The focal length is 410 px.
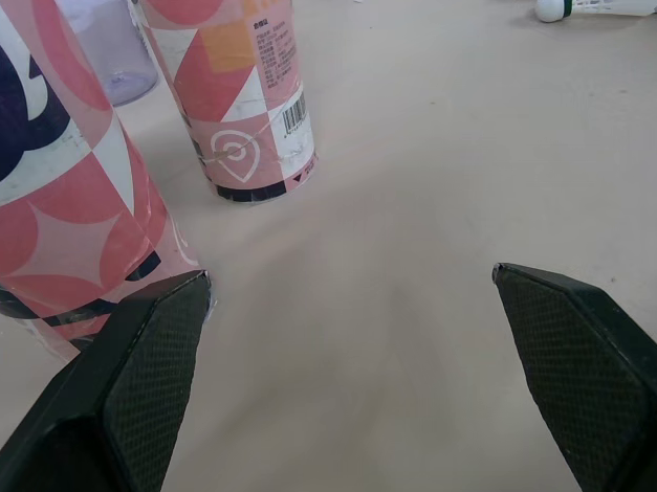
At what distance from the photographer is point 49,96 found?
0.333 feet

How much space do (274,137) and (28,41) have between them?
119 mm

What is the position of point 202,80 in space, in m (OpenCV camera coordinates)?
(-0.055, -0.073, 0.179)

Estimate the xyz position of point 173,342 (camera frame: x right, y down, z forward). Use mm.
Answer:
(-30, 18, 78)

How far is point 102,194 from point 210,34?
0.282 ft

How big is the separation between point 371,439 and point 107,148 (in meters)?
0.12

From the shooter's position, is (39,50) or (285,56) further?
(285,56)

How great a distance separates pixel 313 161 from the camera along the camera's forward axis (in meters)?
0.24

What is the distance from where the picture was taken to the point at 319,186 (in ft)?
0.77

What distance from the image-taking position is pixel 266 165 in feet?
0.70

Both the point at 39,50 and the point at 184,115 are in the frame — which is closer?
the point at 39,50

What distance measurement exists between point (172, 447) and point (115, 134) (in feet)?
0.31

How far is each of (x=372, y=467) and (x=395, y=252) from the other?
94 mm

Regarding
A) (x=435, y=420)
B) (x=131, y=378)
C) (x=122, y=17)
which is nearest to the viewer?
(x=131, y=378)

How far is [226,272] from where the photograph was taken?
0.639ft

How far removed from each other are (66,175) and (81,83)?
1.01 inches

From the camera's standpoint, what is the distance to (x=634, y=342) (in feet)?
0.21

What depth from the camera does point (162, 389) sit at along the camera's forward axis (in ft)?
0.24

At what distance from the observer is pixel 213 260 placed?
202 mm

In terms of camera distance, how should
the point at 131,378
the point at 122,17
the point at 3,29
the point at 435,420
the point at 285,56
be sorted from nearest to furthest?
1. the point at 131,378
2. the point at 3,29
3. the point at 435,420
4. the point at 285,56
5. the point at 122,17

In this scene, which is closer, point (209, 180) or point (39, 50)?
point (39, 50)

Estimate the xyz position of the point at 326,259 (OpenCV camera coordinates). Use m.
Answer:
(-0.001, 0.006, 0.193)

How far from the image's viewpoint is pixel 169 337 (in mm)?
77
